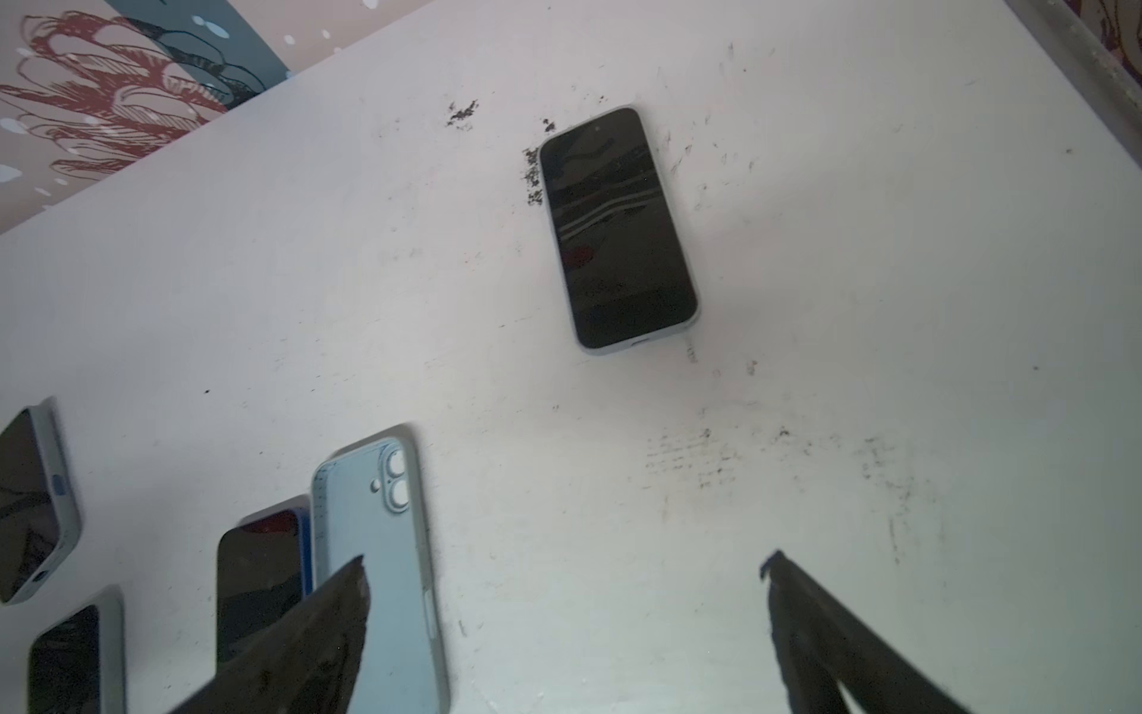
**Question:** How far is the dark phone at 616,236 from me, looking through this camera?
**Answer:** Maybe 24.6 centimeters.

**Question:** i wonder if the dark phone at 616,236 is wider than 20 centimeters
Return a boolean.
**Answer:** False

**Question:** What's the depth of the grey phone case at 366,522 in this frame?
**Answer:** It's roughly 25.3 centimeters from the lens.

